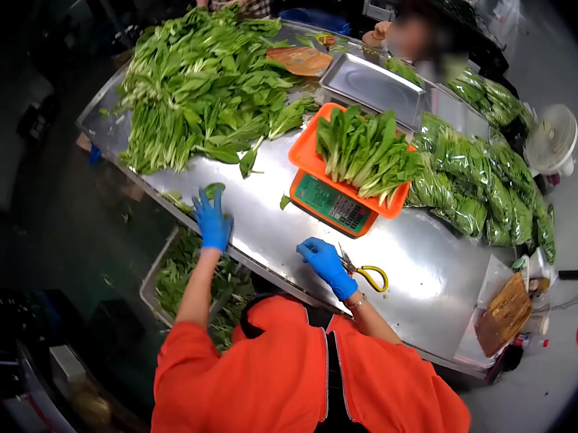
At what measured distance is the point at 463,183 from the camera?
0.538 meters

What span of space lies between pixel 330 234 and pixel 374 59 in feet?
2.830

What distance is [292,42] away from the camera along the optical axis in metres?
0.799

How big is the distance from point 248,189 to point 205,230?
174mm

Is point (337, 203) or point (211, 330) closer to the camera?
point (337, 203)

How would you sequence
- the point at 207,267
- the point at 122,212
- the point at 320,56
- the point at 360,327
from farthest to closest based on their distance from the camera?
1. the point at 122,212
2. the point at 320,56
3. the point at 207,267
4. the point at 360,327

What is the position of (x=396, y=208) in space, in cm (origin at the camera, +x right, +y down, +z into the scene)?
(25.5, -2.0, 48.6)

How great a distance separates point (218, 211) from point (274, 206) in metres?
0.154

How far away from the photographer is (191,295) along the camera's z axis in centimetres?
40.2

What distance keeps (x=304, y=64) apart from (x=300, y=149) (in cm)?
48.3

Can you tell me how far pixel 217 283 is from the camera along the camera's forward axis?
1033 mm

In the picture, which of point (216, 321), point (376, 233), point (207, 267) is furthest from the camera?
point (216, 321)

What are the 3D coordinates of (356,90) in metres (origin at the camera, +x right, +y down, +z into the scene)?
(0.218, -0.401, 0.605)

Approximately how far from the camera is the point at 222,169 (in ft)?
2.091

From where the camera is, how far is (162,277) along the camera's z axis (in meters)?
1.084

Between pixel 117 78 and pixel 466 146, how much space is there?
5.633 feet

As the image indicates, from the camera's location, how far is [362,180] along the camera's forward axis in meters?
0.471

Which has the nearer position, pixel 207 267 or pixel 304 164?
pixel 207 267

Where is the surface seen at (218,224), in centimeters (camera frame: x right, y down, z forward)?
(-17.2, 2.0, 52.6)

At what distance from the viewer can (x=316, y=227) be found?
0.597 metres

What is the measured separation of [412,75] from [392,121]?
21.90 inches

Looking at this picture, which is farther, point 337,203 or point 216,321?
point 216,321

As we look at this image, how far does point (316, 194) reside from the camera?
1.850 feet
